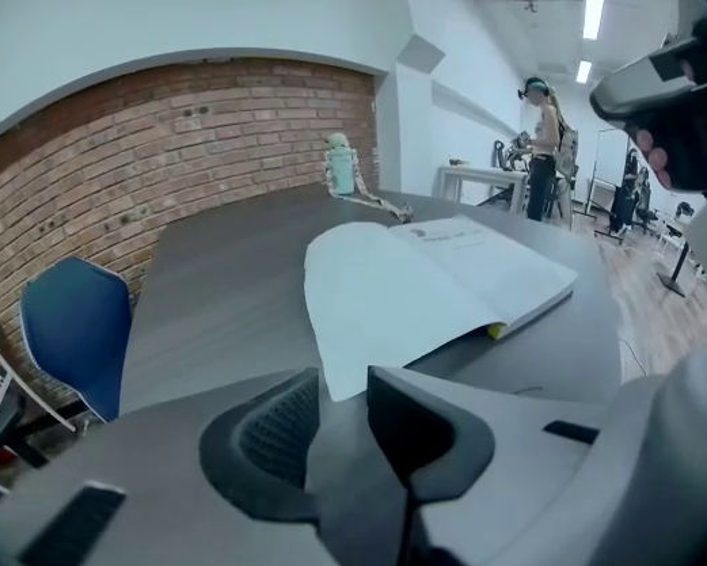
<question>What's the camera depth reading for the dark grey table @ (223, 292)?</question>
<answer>About 27.8 centimeters.</answer>
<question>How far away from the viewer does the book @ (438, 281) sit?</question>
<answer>About 23.3 centimeters.</answer>
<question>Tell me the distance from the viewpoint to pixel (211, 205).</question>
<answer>It's roughly 82.3 centimeters from the lens.</answer>
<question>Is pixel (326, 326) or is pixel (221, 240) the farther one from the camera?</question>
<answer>Pixel (221, 240), by depth.</answer>
